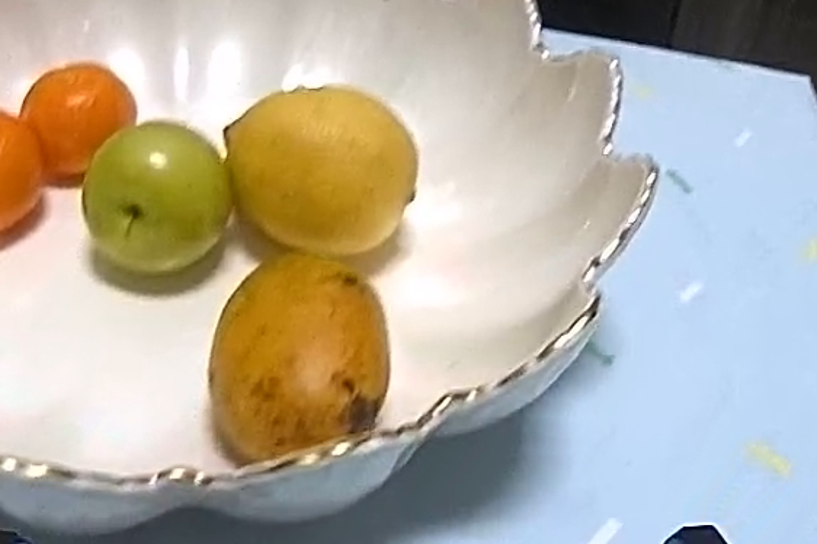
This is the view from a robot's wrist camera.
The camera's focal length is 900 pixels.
Question: If the green apple at x=160, y=181 is dragged toward the lemon at x=322, y=162, which side of the green apple at x=160, y=181 trails, right or left?
A: left
B: right
Answer: A

Question: To move the view from the lemon at x=322, y=162 over to the green apple at x=160, y=181, should the frame pan left or right?
A: left
B: right
Answer: A

